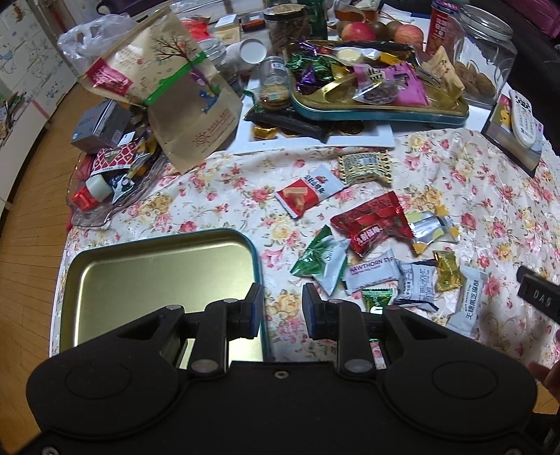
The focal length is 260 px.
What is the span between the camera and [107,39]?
0.247 meters

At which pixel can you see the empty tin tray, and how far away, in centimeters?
[157,280], 30.3 centimeters

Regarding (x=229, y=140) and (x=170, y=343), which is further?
(x=229, y=140)

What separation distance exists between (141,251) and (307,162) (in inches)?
10.13

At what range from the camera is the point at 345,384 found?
54 millimetres

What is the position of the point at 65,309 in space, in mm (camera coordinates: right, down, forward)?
(-320, 119, 270)

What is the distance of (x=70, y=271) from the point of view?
298 millimetres

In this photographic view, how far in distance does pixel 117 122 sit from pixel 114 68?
129mm

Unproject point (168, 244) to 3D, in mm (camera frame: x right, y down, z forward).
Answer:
(-146, 21, 312)

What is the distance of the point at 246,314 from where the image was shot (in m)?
0.100

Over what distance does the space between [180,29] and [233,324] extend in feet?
1.352

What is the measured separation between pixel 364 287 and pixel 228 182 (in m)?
0.215

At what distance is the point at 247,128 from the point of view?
0.371 m

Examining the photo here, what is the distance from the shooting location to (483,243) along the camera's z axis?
0.847ft

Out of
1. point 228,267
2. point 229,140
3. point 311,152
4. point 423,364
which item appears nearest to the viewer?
point 423,364

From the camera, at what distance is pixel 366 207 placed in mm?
279

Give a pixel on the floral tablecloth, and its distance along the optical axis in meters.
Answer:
[224,195], 0.344 meters

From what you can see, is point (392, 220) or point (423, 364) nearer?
point (423, 364)

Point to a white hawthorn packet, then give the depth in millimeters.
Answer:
(372,271), 260 millimeters

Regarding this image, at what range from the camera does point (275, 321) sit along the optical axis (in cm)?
26.7
